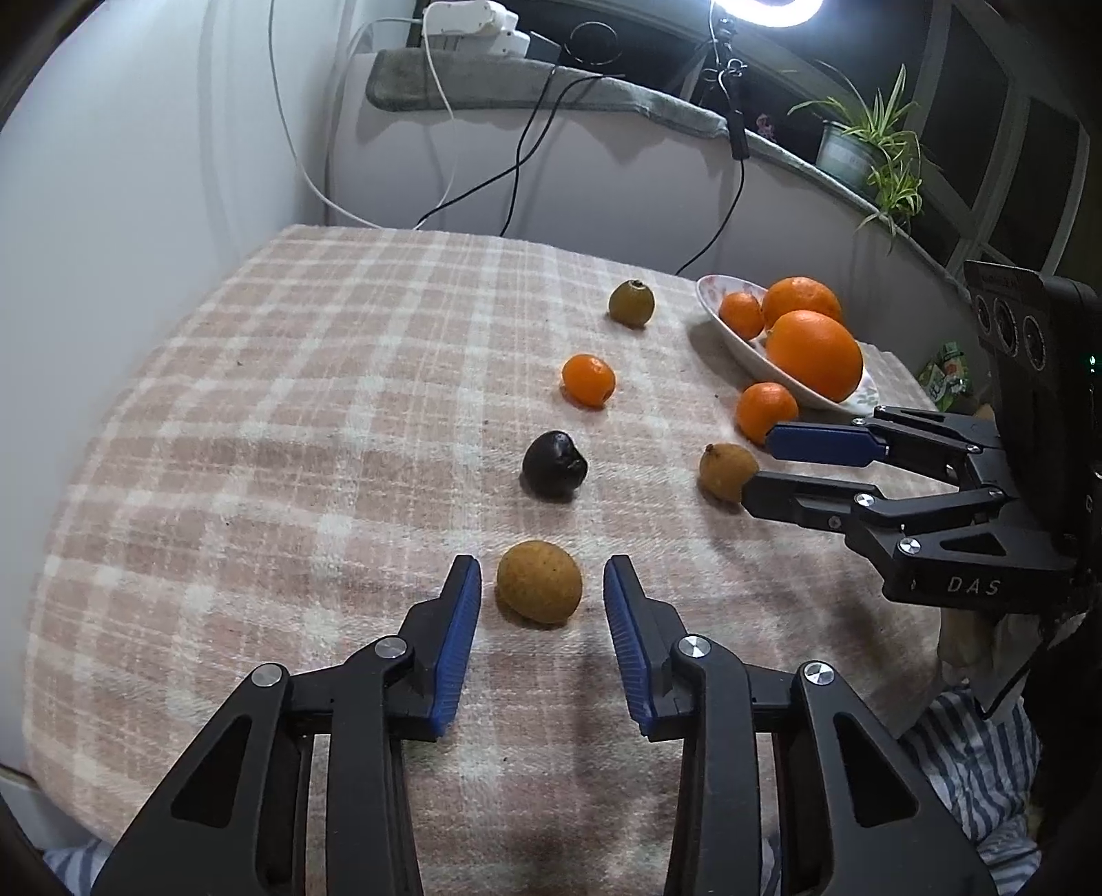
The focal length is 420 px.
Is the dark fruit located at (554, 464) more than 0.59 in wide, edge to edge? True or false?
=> True
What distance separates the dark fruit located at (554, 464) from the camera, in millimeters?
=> 161 mm
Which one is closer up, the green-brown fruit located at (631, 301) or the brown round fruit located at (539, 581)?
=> The brown round fruit
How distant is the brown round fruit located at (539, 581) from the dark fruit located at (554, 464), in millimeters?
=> 52 mm
